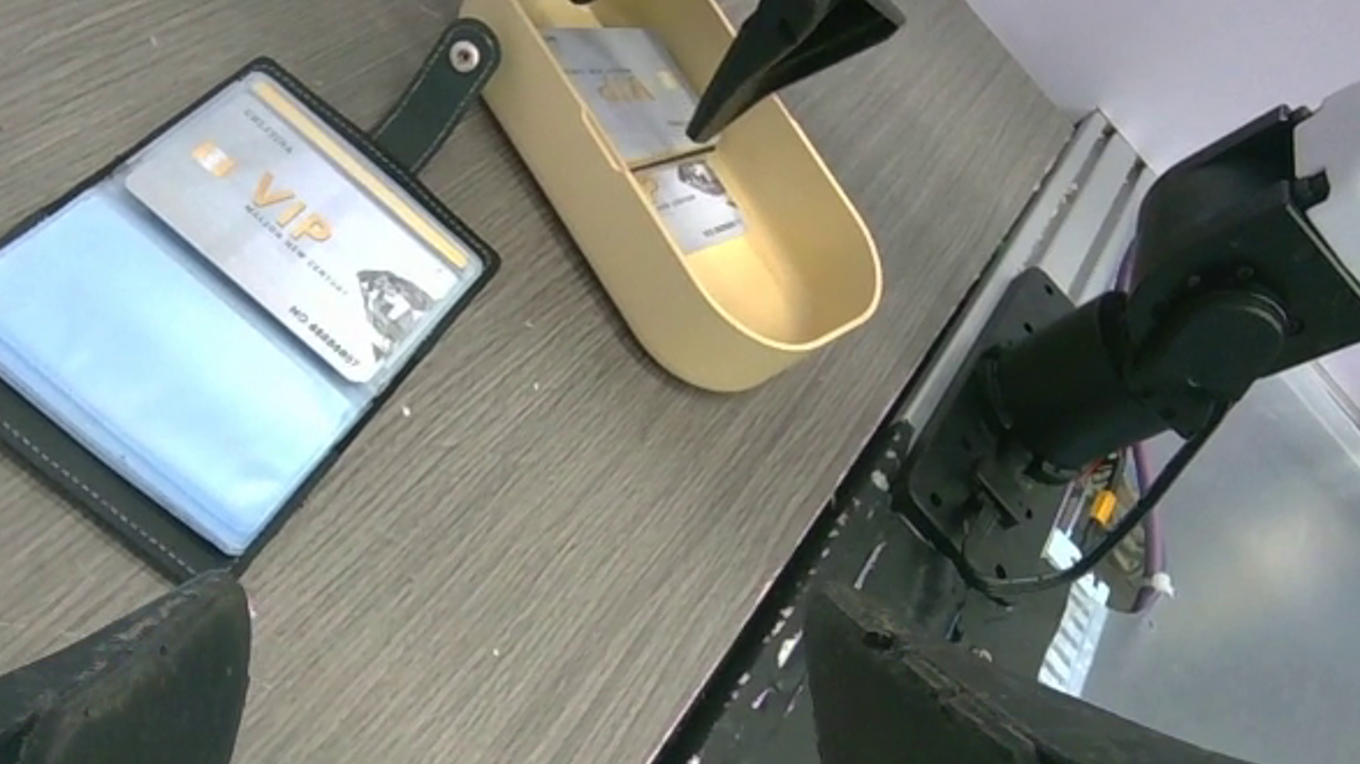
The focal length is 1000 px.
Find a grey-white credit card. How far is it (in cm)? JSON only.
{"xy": [325, 241], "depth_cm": 29.8}
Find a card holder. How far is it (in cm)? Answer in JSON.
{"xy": [10, 343], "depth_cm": 24.4}
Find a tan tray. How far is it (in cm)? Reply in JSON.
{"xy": [686, 297], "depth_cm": 33.2}
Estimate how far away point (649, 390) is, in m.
0.358
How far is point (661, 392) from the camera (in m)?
0.360
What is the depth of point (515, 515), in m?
0.310
